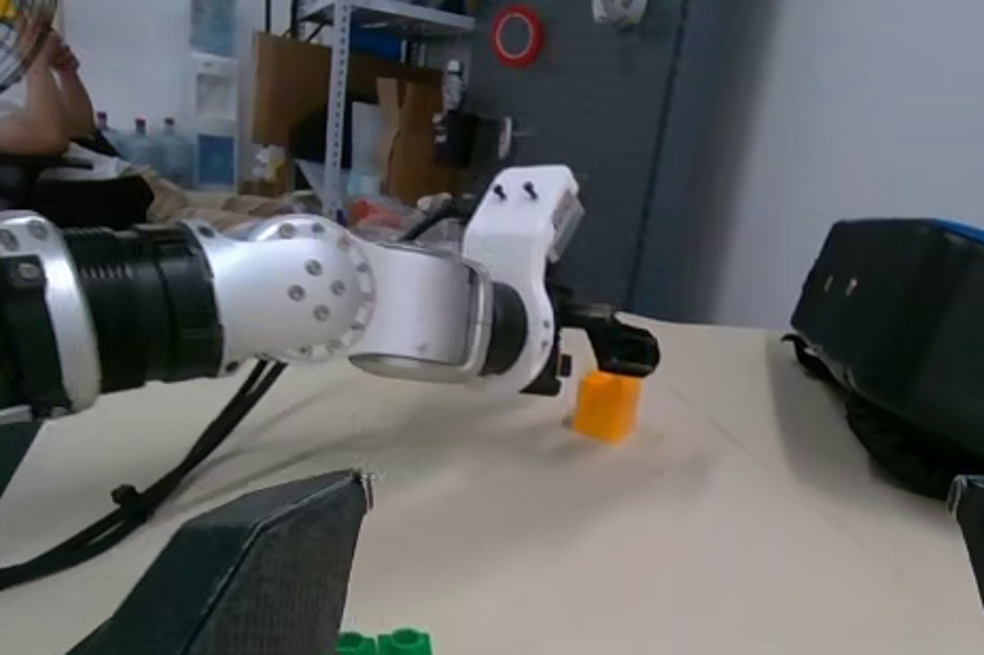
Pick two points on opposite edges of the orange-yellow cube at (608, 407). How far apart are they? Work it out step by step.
Physical size ≈ 4.2 cm
Edge pixels: (576, 402), (637, 412)
Apparent size = sqrt((637 - 576)^2 + (412 - 402)^2) = 62 px
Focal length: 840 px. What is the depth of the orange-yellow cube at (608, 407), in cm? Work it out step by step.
Distance = focal length * physical size / apparent size = 840 * 4.2 / 62 = 56.9 cm
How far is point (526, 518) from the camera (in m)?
0.422
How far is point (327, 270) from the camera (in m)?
0.329
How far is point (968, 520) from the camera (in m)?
0.097
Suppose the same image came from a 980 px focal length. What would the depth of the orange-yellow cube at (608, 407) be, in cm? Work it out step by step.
Distance = focal length * physical size / apparent size = 980 * 4.2 / 62 = 66.4 cm
